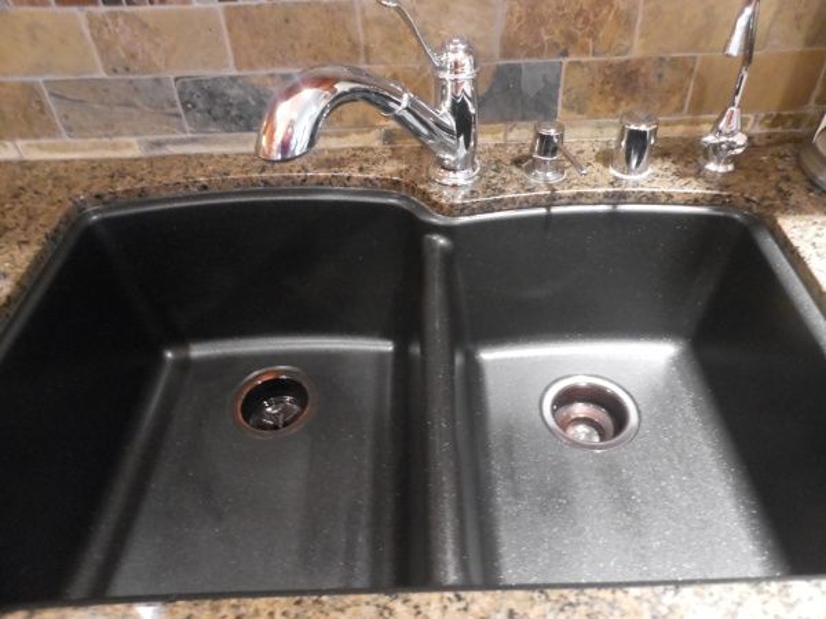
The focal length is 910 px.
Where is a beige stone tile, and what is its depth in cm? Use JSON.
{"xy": [159, 40], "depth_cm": 105.8}
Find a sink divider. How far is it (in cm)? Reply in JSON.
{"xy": [446, 429], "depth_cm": 89.4}
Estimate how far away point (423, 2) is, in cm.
103.5
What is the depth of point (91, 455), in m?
1.016
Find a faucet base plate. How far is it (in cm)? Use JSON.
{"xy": [454, 175], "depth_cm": 107.9}
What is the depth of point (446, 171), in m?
1.084
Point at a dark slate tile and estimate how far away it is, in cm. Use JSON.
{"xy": [226, 101], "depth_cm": 110.8}
